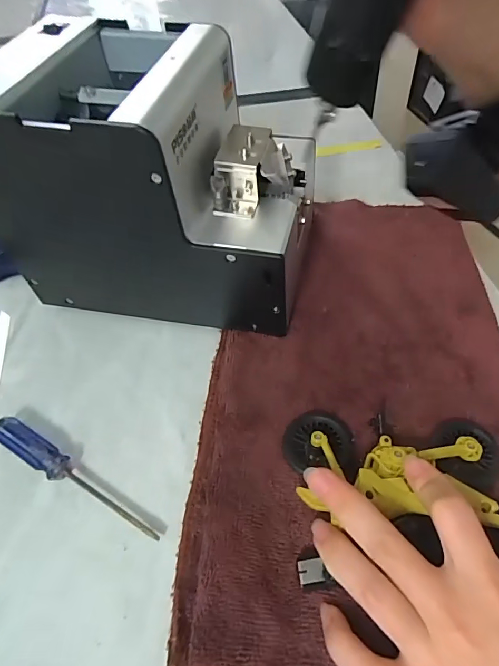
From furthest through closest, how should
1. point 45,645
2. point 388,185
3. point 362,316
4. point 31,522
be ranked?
point 388,185
point 362,316
point 31,522
point 45,645

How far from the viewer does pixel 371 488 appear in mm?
207

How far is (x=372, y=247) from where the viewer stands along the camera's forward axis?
322 mm

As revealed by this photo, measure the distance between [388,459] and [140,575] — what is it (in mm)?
141

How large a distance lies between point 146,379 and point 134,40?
0.708 ft

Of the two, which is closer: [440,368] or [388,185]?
[440,368]

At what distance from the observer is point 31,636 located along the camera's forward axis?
20.4 cm

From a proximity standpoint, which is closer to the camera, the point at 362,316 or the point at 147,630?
the point at 147,630

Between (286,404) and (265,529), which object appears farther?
(286,404)

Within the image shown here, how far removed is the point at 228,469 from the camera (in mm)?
231

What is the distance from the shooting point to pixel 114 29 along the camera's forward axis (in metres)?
0.278

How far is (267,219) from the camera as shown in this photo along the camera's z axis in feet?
0.821

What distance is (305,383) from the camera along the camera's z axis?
26.3 cm

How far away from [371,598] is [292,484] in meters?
0.072

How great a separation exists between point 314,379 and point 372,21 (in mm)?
186

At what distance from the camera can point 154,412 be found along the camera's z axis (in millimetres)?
274

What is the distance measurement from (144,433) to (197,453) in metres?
0.039

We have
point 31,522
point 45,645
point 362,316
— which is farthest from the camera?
point 362,316

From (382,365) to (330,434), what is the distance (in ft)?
0.202

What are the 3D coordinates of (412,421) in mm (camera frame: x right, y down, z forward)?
(100, 54, 246)

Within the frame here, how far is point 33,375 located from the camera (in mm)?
298

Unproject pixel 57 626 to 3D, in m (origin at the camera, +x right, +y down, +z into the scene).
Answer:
(-0.088, 0.138, 0.206)

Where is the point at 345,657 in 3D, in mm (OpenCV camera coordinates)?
(41, 136, 171)
